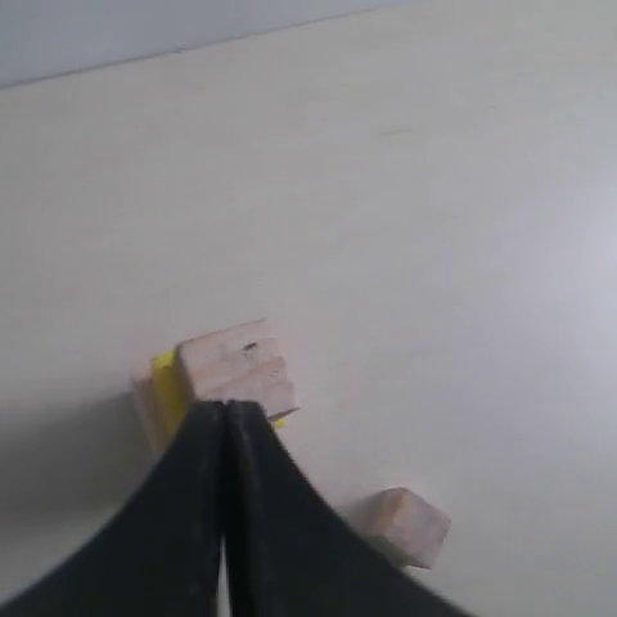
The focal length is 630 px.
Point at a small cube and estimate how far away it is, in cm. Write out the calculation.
Location: (408, 527)
Edges: (372, 511), (439, 545)
Size in pixels = sqrt((439 - 372)**2 + (545 - 511)**2) = 75 px
Actual size ~ 5.2 cm
Depth = focal length * actual size / size in pixels = 630 * 5.2 / 75 = 43.7 cm
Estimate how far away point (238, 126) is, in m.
0.59
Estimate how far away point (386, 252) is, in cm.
56.9
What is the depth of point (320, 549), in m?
0.07
